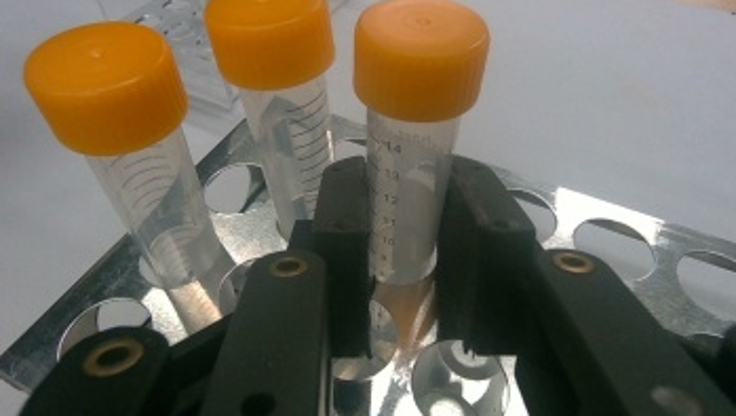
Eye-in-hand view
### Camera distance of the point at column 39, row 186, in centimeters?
22.4 centimeters

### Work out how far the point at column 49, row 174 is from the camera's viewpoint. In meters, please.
0.230 meters

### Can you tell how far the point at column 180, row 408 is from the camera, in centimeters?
6.1 centimeters

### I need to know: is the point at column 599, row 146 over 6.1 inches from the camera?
Yep

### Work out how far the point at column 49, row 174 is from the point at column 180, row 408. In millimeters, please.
220 millimeters

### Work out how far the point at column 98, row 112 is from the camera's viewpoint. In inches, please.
2.5 inches

